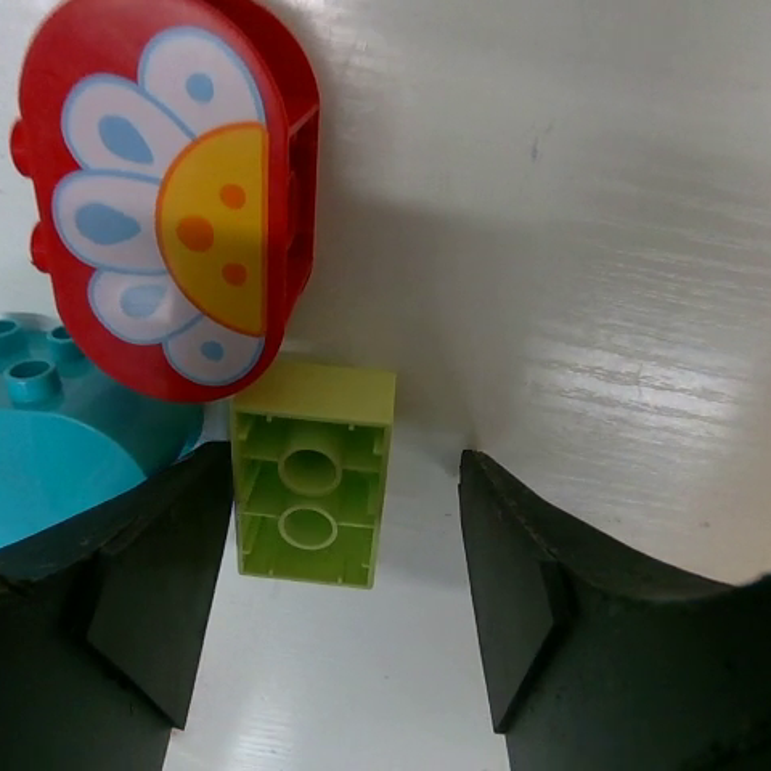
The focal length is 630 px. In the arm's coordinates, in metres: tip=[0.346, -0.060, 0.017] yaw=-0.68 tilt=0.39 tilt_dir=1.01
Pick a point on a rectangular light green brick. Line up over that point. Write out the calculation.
Rectangular light green brick: at (312, 426)
Where the gripper would land: (342, 461)
Offset right in the picture ≈ -0.004 m
Offset up in the picture ≈ 0.018 m
Picture right, in the arm's axes = (cos(yaw), sin(yaw)) = (cos(-0.68), sin(-0.68)) = (0.778, -0.629)
Picture up, in the arm's axes = (-sin(yaw), cos(yaw)) = (0.629, 0.778)
Move = offset right × picture right + offset up × picture up = -0.004 × (0.778, -0.629) + 0.018 × (0.629, 0.778) = (0.008, 0.017) m
Target = tip + move = (0.346, -0.060) + (0.008, 0.017) = (0.354, -0.043) m
Distance to move = √(0.008² + 0.017²) = 0.019 m
Lined up before moving (within 0.02 m)? 0.019 < 0.02, so yes
